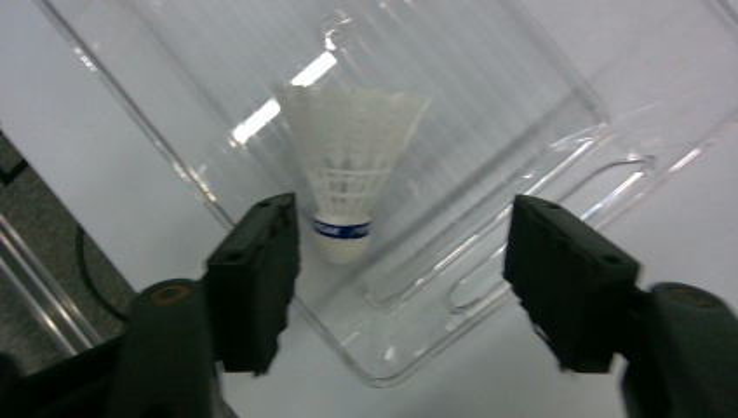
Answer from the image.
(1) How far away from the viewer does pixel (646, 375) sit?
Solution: Approximately 0.061 metres.
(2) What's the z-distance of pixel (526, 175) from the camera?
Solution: Approximately 0.190 metres.
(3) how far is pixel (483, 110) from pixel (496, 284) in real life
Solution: Approximately 0.089 metres.
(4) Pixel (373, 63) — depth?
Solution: Approximately 0.191 metres.
